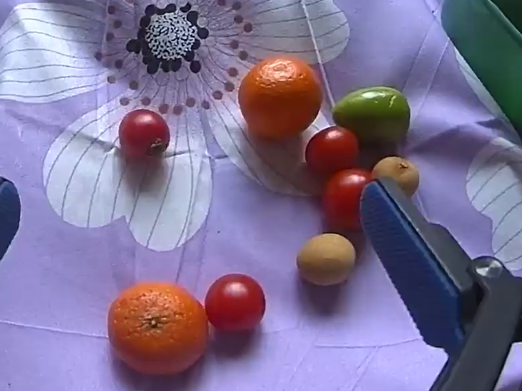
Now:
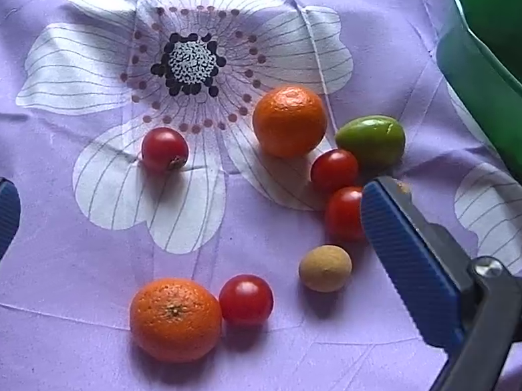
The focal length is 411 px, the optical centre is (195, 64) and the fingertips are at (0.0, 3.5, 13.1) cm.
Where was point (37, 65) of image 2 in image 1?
[5, 51]
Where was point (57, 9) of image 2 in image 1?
out of view
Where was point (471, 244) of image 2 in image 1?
[482, 232]
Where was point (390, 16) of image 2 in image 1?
out of view
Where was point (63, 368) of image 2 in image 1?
[41, 382]
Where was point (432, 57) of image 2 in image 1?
[436, 18]
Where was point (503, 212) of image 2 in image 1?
[519, 193]
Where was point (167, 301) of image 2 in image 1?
[144, 311]
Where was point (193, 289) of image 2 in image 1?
[174, 295]
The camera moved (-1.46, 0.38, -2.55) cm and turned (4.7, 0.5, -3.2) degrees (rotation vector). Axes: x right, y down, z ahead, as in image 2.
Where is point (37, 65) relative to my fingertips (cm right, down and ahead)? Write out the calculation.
Same point in image 1: (5, 51)
Lens distortion: too large to triangulate
Depth: about 25.9 cm
Right of the camera: about -10.5 cm
Down from the camera: about 0.1 cm
Offset = (right, down, depth) - fingertips = (-10.5, 0.1, 25.9) - (0.0, 3.5, 13.1) = (-10.5, -3.4, 12.8) cm
If I closed now, would that point be between the fingertips? no
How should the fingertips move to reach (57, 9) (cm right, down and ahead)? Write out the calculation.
Same point in image 1: out of view, so can't triangulate
Depth: about 29.4 cm
Right of the camera: about -10.3 cm
Down from the camera: about -4.1 cm
Offset = (right, down, depth) - fingertips = (-10.3, -4.1, 29.4) - (0.0, 3.5, 13.1) = (-10.3, -7.6, 16.3) cm
If I closed now, would that point be between the fingertips? no
